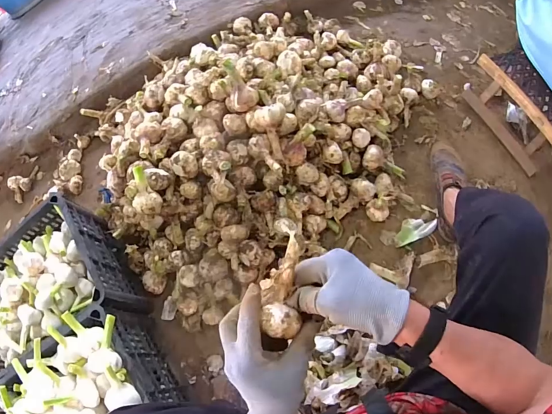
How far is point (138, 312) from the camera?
715mm

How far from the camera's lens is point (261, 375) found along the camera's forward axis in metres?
0.317

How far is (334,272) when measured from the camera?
0.328 meters

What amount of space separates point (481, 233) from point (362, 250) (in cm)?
37.8

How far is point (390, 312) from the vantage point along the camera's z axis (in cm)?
30.7

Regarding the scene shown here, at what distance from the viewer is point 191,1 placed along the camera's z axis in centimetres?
102.7

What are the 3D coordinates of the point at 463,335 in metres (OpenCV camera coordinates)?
(0.183, 0.113, 0.292)

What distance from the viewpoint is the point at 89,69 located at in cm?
99.2

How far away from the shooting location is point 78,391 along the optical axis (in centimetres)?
49.3

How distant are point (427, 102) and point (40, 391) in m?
1.091

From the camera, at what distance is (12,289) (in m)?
0.584

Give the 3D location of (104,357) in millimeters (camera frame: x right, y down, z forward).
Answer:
(-274, 243, 499)

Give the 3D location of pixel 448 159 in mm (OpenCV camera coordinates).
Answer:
(393, -113, 745)

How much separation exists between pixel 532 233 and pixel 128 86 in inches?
40.90

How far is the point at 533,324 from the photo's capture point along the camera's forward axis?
0.337 metres
